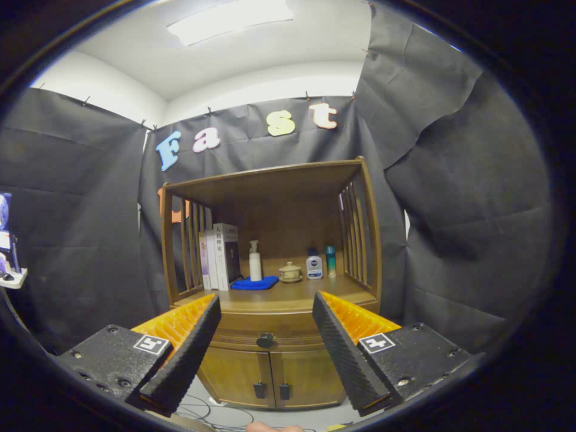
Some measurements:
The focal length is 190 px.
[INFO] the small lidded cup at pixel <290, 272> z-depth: 67.0 cm
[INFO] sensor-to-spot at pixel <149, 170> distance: 118.0 cm
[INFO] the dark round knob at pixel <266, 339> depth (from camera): 34.8 cm
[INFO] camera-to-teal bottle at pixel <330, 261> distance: 72.4 cm
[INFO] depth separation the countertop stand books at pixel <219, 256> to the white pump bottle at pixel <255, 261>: 10.0 cm
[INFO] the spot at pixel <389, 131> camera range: 91.2 cm
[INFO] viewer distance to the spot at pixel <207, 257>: 61.7 cm
